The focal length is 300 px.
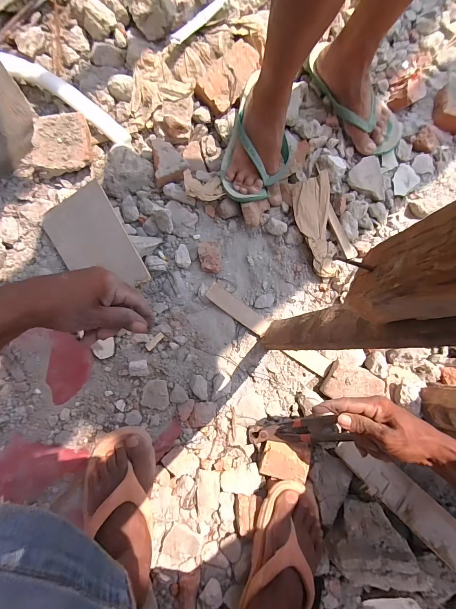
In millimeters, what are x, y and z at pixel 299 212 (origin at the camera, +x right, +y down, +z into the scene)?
(145, -184, 605)

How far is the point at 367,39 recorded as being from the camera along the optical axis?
1.728 feet

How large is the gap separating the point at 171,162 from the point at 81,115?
198 mm

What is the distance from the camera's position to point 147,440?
0.513 metres

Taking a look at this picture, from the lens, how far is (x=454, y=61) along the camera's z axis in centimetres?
69.6

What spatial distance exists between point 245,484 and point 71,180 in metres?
0.671

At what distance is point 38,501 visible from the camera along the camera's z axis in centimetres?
50.0

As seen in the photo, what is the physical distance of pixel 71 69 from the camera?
0.634 meters

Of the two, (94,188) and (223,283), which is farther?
(223,283)

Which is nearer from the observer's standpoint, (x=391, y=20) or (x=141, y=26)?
(x=391, y=20)

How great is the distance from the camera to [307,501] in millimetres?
499

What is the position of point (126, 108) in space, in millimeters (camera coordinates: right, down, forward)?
(-211, -408, 625)

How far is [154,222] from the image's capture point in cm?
58.5

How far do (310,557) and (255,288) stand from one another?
0.463 metres

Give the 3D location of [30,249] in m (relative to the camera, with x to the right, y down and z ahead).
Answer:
(-0.369, -0.102, 0.561)

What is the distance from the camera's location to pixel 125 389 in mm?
548

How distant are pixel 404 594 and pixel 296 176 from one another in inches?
30.24

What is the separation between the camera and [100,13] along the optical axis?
1.959 ft

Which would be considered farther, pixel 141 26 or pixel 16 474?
pixel 141 26

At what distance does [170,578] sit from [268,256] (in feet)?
1.931

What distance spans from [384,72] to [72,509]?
1066 millimetres
